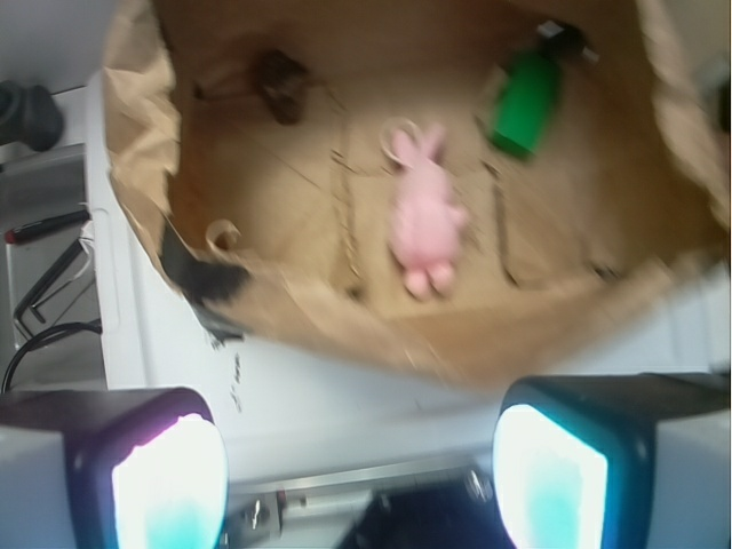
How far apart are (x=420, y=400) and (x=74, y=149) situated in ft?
1.00

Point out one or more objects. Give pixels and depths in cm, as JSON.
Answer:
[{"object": "white counter", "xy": [342, 396], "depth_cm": 23.4}]

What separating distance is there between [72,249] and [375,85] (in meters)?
0.24

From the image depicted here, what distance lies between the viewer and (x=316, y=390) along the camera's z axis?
0.23 meters

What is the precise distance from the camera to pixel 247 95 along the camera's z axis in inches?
9.62

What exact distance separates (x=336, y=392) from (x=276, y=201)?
0.13 meters

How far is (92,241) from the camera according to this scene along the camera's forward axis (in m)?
0.26

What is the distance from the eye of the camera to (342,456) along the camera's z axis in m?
0.23

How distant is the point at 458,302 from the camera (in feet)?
0.77

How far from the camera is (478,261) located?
0.782ft

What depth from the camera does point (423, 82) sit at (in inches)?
9.83

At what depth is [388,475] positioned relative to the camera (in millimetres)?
225

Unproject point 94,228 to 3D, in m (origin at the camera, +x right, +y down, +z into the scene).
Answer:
(-0.178, -0.036, 0.255)

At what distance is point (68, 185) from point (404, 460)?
30.4cm

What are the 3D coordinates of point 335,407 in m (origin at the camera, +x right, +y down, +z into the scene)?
(-0.008, 0.080, 0.233)
